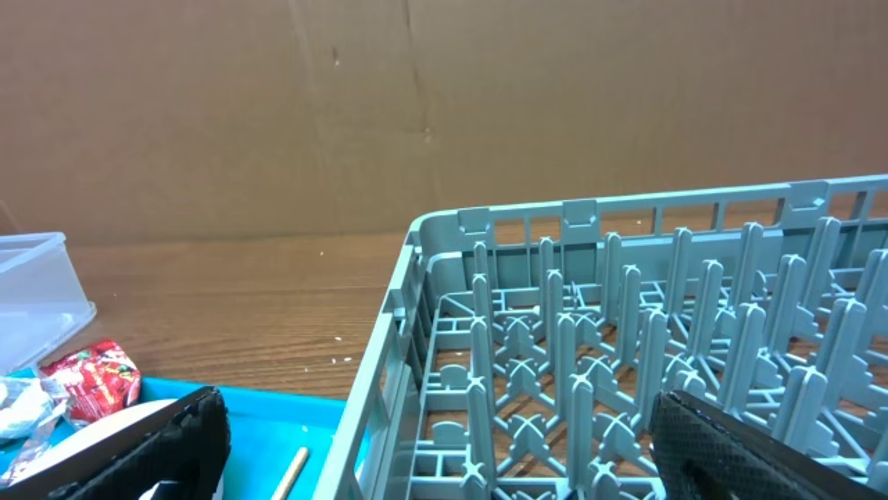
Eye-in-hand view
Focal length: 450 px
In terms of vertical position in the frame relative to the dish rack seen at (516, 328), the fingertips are further down.
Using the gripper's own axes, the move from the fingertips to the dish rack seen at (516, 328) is 2.4 in right, 5.6 in down and 9.4 in forward.
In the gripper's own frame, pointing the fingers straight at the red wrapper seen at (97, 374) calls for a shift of 11.5 in left and 7.2 in down.
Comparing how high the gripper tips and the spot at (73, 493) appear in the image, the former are higher.
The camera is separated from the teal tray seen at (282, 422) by 13.4 in.
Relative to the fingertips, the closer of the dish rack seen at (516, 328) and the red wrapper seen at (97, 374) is the dish rack.
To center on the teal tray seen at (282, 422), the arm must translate left.
